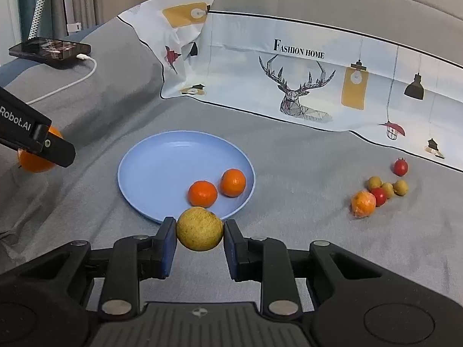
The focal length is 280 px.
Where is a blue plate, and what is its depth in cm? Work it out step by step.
Pixel: (156, 173)
Endpoints: (117, 179), (254, 172)
Span in pixels = sqrt((254 - 117)^2 + (179 - 172)^2) = 137 px
Real span: about 19.7 cm
Depth = focal length * real span / span in pixels = 280 * 19.7 / 137 = 40.3 cm
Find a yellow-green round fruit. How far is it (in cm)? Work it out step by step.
Pixel: (198, 226)
Endpoints: (179, 218), (219, 241)
Span in pixels = sqrt((219 - 179)^2 + (241 - 218)^2) = 46 px
Real span: about 2.3 cm
Depth = focal length * real span / span in pixels = 280 * 2.3 / 46 = 14.0 cm
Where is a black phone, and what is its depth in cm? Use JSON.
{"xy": [57, 53], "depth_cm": 38.7}
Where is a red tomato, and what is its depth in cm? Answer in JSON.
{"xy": [400, 168], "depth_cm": 43.8}
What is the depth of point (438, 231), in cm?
33.4
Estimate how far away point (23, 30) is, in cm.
80.5
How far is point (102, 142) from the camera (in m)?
0.48
